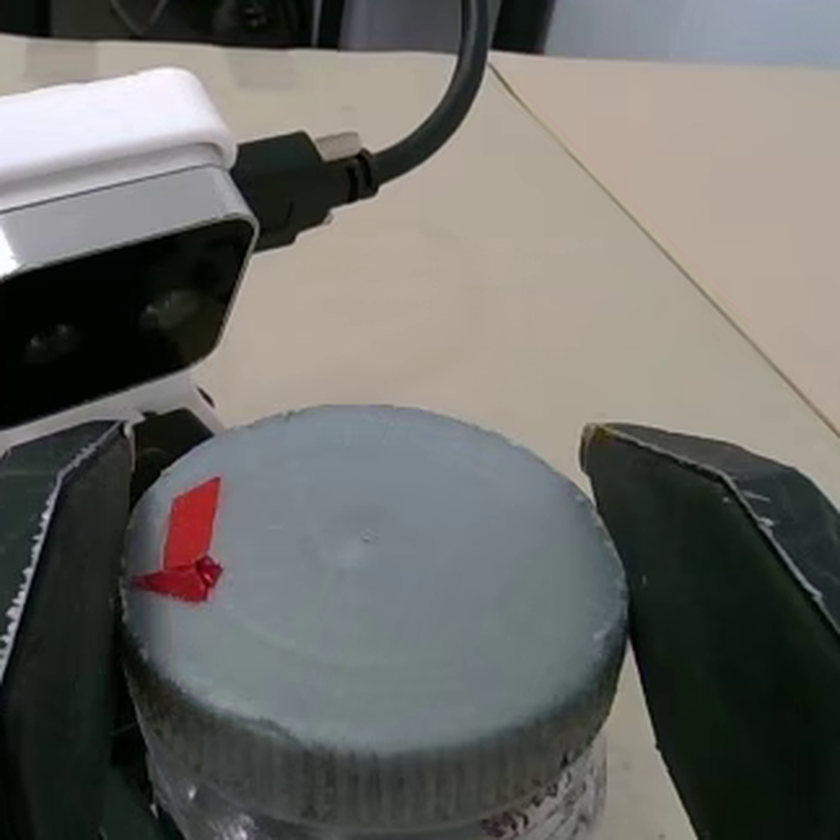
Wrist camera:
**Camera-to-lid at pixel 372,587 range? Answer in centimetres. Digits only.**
8.8

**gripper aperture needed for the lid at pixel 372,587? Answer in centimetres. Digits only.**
4.2

